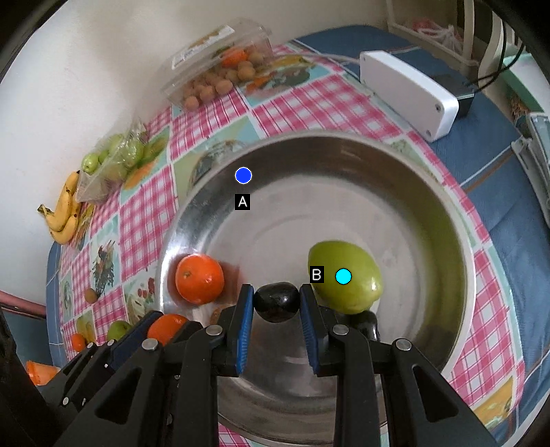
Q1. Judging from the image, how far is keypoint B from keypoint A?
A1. About 11.5 cm.

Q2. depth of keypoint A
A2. About 17.2 cm.

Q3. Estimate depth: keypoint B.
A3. About 11.0 cm.

